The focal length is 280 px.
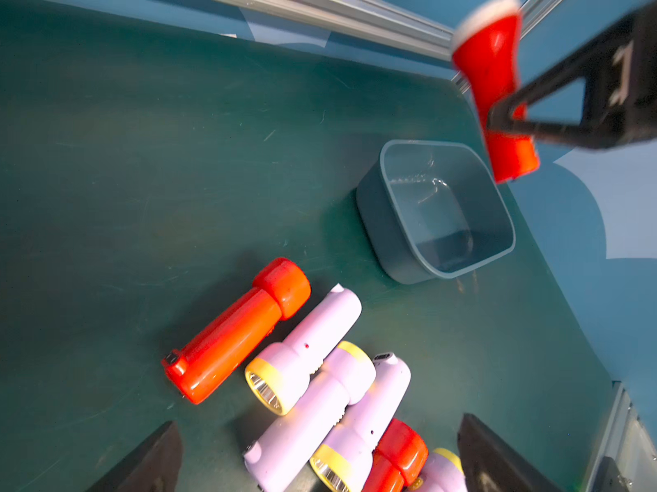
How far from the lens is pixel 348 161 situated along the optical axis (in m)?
0.369

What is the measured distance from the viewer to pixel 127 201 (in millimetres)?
215

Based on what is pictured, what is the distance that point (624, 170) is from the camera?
0.534 metres

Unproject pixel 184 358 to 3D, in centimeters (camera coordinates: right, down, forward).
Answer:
(-9.5, 7.0, 17.4)

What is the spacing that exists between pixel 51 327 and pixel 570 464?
661 mm

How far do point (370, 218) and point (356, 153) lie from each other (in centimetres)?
10.5

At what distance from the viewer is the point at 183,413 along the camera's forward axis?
0.629ft

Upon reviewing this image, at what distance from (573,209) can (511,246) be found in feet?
1.088

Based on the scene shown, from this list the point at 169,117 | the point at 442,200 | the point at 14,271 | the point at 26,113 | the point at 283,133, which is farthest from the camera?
the point at 442,200

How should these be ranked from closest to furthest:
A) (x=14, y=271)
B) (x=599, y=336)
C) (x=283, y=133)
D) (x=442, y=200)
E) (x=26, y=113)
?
(x=14, y=271) → (x=26, y=113) → (x=283, y=133) → (x=442, y=200) → (x=599, y=336)

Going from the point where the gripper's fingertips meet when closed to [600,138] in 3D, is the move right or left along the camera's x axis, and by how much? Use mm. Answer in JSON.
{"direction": "right", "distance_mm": 172}

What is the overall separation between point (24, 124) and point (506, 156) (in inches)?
14.15

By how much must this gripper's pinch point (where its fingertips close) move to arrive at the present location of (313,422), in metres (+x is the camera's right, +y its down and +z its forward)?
(-0.008, 0.071, 0.110)

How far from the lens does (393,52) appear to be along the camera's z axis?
49.1 centimetres

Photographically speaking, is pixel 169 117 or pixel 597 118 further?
pixel 169 117

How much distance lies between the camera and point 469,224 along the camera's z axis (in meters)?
0.466

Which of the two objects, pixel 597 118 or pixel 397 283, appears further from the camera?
pixel 397 283

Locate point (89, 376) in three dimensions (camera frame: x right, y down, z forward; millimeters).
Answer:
(-157, 80, 170)

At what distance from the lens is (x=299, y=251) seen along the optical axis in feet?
0.936

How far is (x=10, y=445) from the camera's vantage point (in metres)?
0.143

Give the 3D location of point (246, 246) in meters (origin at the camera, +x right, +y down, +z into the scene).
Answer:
(-0.078, 0.001, 0.257)

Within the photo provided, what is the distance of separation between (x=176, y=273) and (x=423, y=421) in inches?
11.52

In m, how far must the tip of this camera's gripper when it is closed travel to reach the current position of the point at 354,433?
0.154

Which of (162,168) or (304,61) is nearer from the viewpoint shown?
(162,168)

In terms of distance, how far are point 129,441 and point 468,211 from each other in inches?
19.50

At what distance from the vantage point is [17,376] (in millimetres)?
153

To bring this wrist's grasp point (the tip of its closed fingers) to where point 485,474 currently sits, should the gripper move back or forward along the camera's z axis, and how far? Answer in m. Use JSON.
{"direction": "back", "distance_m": 0.019}
